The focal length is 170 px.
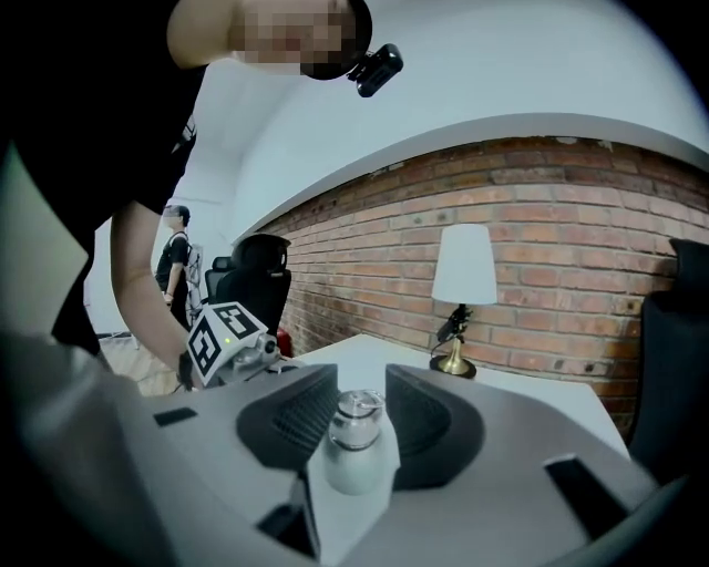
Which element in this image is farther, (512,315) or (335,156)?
(335,156)

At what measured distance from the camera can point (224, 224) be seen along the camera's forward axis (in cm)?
241.5

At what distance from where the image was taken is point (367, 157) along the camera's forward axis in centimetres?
52.2

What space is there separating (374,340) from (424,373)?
1.895 feet

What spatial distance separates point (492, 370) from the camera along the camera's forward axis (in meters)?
0.381

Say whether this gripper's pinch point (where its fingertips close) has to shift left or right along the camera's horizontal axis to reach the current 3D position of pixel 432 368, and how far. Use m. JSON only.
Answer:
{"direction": "right", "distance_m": 0.205}

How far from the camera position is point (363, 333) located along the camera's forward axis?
2.370 ft

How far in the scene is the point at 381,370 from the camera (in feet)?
1.439

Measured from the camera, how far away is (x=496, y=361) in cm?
38.8

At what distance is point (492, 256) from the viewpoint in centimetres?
32.1

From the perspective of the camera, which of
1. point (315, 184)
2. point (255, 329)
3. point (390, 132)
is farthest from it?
point (315, 184)

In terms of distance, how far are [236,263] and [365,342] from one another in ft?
1.938

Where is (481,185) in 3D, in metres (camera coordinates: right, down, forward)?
(0.379, -0.296, 0.405)

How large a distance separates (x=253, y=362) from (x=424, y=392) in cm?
18.8

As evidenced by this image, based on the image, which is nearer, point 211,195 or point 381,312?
point 381,312

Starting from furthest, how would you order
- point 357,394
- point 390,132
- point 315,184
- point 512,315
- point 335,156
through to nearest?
point 315,184 > point 335,156 > point 390,132 > point 512,315 > point 357,394

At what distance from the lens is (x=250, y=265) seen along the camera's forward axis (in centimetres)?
60.8

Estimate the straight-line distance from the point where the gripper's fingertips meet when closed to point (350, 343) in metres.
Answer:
0.532

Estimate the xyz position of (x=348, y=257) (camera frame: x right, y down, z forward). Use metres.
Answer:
(-0.046, -0.112, 0.774)

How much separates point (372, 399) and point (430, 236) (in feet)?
1.689

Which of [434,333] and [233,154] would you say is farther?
[233,154]

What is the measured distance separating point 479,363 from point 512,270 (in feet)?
0.971

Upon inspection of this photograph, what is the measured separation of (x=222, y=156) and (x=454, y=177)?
372.2 cm

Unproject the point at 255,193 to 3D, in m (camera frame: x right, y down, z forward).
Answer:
(-0.991, -0.850, 1.356)

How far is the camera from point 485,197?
40.2 centimetres

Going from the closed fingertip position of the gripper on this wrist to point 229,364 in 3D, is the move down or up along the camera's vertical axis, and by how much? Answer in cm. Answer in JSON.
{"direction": "down", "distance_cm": 4.0}

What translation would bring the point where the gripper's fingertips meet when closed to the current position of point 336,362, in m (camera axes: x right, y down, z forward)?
(-0.059, 0.191, 0.363)
